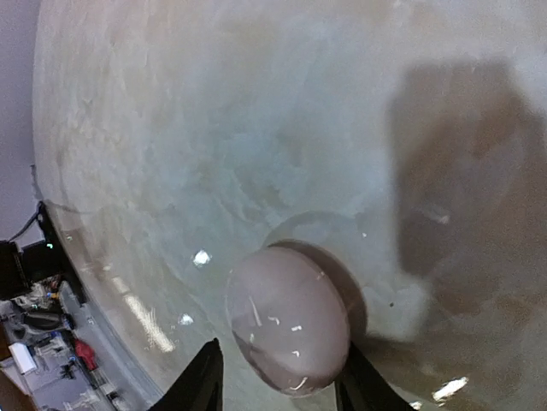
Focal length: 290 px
Question: If I'm looking through this camera, how far away is the surface at (114, 109)? Roughly is fine.
Answer: Its depth is about 152 mm.

Question: If I'm looking through this camera, how far away is the surface at (238, 270)? Roughly is fine.
Answer: Its depth is about 102 mm.

Question: If I'm looking through this camera, how far away is the surface at (149, 20)? Roughly is fine.
Answer: Its depth is about 113 mm.

